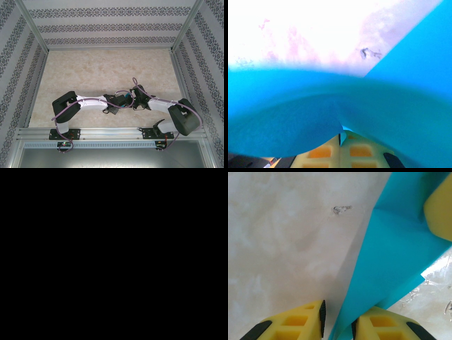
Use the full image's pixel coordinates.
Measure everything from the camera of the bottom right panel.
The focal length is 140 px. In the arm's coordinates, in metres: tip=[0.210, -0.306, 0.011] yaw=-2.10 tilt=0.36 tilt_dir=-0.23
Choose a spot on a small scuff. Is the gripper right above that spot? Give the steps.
Small scuff: at (341, 208)
Where the gripper would land: (339, 306)
Offset right in the picture ≈ 0.001 m
Offset up in the picture ≈ 0.066 m
Picture right, in the arm's axes = (cos(yaw), sin(yaw)) = (cos(-2.10), sin(-2.10)) = (-0.505, -0.863)
Picture up, in the arm's axes = (-sin(yaw), cos(yaw)) = (0.863, -0.505)
Move = offset right × picture right + offset up × picture up = 0.001 × (-0.505, -0.863) + 0.066 × (0.863, -0.505) = (0.056, -0.034) m
Goal = tip + move = (0.210, -0.306) + (0.056, -0.034) = (0.266, -0.340) m
Length of the move = √(0.056² + (-0.034)²) = 0.066 m
Lined up (within 0.02 m)? 0.066 ≥ 0.02, so no
